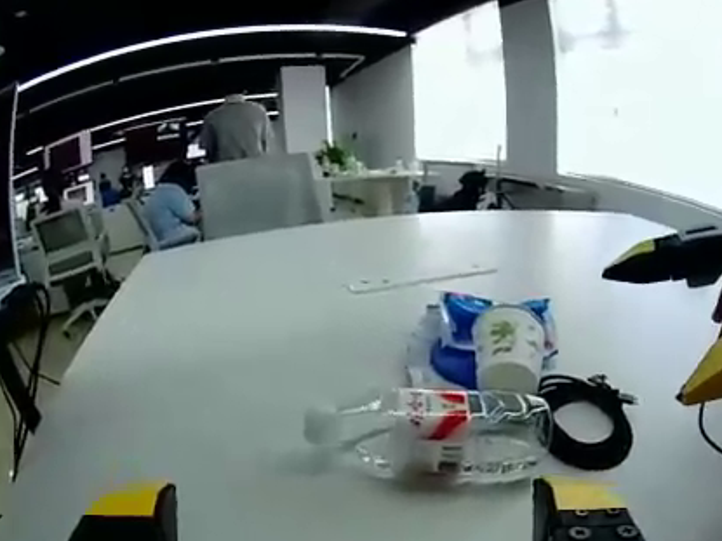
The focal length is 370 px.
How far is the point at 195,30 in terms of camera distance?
3072 millimetres

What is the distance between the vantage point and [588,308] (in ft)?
1.643

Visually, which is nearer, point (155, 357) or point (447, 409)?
point (447, 409)

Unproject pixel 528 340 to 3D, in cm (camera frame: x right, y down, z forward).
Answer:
(14.4, 5.5, 28.9)

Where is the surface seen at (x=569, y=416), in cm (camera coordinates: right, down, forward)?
(19.3, 12.4, 27.8)

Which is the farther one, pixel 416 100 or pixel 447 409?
pixel 416 100

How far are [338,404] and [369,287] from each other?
291 mm

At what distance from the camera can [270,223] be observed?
1.330 meters

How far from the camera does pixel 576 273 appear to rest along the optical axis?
0.659m

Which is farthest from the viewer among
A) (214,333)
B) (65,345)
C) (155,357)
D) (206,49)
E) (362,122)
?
(362,122)

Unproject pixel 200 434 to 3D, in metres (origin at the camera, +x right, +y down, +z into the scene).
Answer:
(-0.140, 0.139, 0.276)

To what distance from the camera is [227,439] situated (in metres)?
0.271

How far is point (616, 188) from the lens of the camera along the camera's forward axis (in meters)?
2.127

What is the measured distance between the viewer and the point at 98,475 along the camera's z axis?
21.4 centimetres

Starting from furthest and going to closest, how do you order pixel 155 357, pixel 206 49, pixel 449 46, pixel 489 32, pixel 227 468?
pixel 206 49
pixel 449 46
pixel 489 32
pixel 155 357
pixel 227 468

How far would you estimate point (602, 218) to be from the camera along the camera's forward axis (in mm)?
1382

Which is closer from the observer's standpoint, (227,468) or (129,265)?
(227,468)

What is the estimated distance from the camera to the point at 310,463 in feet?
0.812

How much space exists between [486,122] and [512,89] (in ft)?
1.716

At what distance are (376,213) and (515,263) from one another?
353.3 cm

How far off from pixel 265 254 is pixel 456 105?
3.603 metres

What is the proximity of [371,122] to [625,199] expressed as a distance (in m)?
4.120

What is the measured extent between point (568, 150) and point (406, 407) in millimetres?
3014
